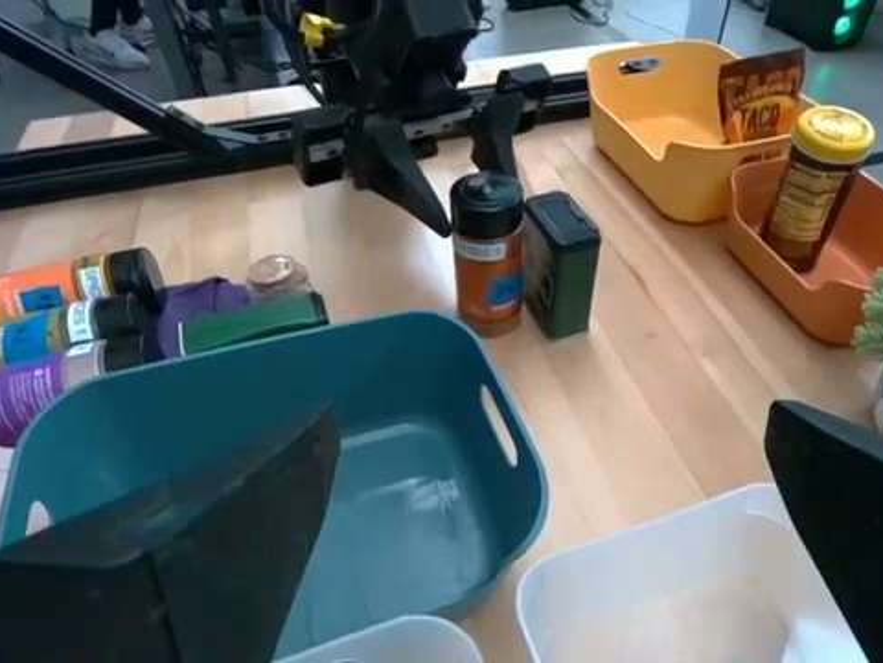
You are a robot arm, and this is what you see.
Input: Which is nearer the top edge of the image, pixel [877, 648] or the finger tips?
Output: the finger tips
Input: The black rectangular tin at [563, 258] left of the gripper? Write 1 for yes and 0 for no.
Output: 0
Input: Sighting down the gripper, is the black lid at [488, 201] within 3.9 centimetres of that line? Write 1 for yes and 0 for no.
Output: 1
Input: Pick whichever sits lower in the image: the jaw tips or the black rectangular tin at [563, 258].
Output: the jaw tips
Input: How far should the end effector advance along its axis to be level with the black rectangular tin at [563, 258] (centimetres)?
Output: approx. 26.4 centimetres
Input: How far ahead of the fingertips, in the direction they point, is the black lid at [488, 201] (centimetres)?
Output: approx. 26.2 centimetres
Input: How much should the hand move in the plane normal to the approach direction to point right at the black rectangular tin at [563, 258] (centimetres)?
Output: right 3.0 centimetres and down 3.0 centimetres
